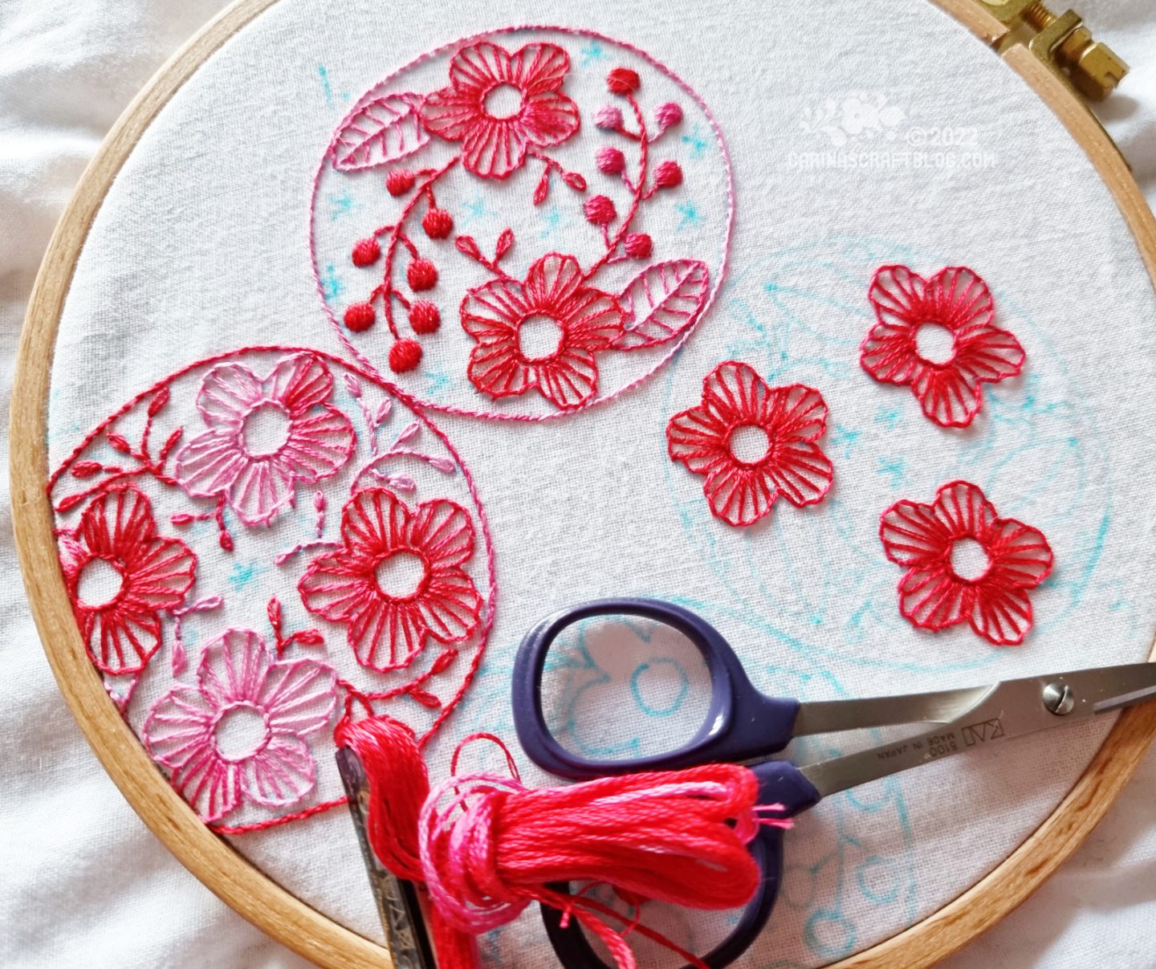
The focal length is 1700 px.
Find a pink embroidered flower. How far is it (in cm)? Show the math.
Position in the image: (243, 726)
Opposite edges: (173, 787), (317, 661)
Span in pixels = sqrt((317 - 173)**2 + (787 - 661)**2) = 191 px
Physical span ~ 2.3 cm
Distance from the camera = focal length * physical span / span in pixels = 1700 * 2.3 / 191 = 20.5 cm
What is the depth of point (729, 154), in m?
0.226
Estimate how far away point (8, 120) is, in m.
0.253
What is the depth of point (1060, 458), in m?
0.218
